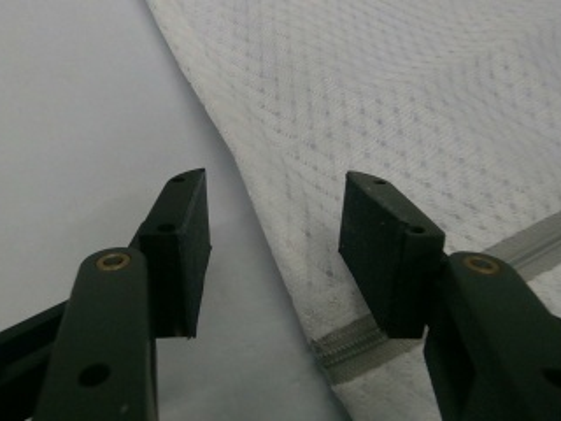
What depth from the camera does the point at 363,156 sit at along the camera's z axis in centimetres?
13.2

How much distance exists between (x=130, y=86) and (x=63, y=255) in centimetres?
6.8

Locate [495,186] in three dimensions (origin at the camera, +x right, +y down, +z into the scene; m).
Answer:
(0.073, -0.008, 0.135)

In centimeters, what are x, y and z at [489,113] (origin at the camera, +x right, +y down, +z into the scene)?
(7.9, -3.7, 14.9)

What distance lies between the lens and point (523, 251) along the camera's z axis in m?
0.117

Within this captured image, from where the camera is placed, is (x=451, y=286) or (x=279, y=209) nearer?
(x=451, y=286)

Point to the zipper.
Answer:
(497,249)

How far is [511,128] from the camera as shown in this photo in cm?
14.7

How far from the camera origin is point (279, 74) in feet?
0.477

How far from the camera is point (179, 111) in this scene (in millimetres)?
136

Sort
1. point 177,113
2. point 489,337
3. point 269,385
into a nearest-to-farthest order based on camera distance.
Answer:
point 489,337
point 269,385
point 177,113

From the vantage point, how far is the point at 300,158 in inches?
5.17

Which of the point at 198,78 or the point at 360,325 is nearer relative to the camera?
the point at 360,325

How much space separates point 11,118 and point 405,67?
150mm

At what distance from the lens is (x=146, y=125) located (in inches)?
5.16

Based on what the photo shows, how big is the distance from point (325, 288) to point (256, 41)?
0.335 feet

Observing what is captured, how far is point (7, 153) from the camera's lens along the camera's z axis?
0.394ft

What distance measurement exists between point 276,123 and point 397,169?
0.045 m
